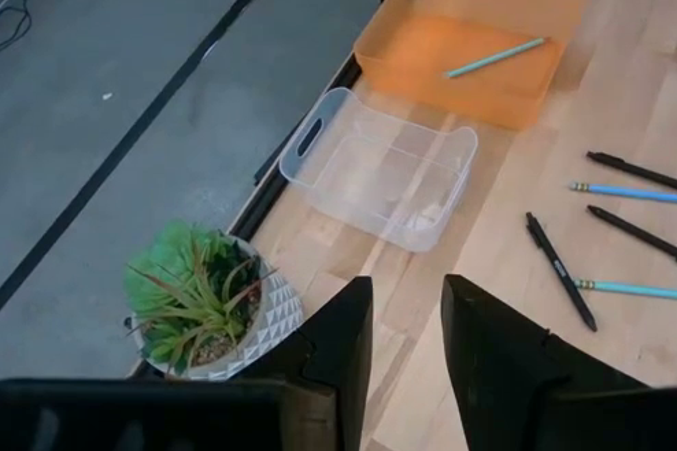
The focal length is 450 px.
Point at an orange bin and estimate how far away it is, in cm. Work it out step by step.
Location: (439, 26)
Endpoints: (378, 13), (557, 64)
Size in the image = sqrt((557 - 378)^2 + (64 - 13)^2) = 186 px
Real size: about 26.0 cm
Distance from the camera = focal length * real size / size in the image = 450 * 26.0 / 186 = 62.9 cm
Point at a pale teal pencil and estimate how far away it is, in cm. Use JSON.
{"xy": [536, 43], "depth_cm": 62.1}
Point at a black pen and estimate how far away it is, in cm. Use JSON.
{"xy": [533, 228], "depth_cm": 50.2}
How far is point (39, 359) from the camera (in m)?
1.439
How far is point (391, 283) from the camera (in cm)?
50.6
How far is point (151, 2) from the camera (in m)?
2.193
